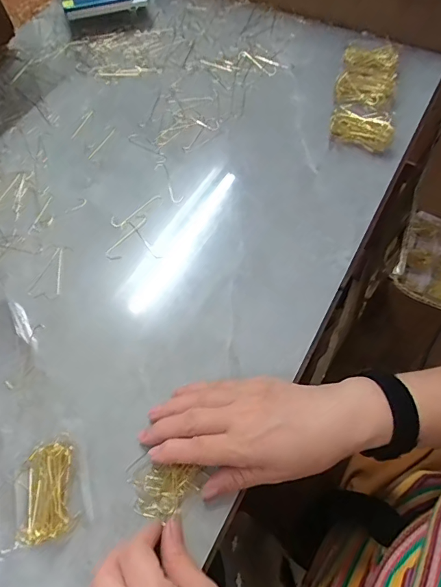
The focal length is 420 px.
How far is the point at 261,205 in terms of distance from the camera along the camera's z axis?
0.468 meters

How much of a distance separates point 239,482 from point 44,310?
24.4 centimetres

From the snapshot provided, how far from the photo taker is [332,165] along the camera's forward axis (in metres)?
0.499

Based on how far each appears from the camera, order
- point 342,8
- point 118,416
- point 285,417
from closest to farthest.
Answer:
1. point 285,417
2. point 118,416
3. point 342,8

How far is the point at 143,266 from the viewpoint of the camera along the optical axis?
43.3 centimetres

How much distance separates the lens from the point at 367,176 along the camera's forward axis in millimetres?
496

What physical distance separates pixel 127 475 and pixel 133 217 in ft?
0.869

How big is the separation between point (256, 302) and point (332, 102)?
1.000 feet

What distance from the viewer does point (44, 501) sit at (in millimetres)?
326

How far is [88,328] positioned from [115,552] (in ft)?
0.633

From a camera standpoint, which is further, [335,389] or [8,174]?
[8,174]

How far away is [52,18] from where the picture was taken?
0.681 meters

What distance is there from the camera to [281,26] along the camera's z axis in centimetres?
65.8

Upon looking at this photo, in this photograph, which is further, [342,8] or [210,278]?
[342,8]

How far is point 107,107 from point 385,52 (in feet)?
1.250

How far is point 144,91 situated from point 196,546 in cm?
54.7

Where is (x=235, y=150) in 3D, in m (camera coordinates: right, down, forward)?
(0.018, -0.172, 0.512)

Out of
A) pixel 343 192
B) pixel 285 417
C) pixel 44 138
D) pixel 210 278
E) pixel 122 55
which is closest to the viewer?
pixel 285 417

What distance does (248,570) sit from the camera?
97.8 centimetres

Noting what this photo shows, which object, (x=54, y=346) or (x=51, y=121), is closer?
(x=54, y=346)

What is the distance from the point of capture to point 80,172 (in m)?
0.510

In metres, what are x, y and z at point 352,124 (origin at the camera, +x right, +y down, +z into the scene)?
(0.158, -0.204, 0.510)

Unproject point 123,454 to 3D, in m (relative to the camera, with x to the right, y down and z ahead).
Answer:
(-0.079, 0.132, 0.348)
